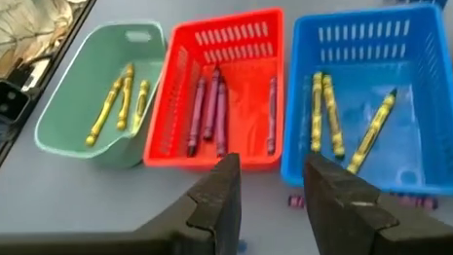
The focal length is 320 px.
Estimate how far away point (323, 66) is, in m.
0.312
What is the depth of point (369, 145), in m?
0.256
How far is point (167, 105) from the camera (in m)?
0.288
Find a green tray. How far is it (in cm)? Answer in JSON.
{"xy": [96, 98], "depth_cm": 36.4}
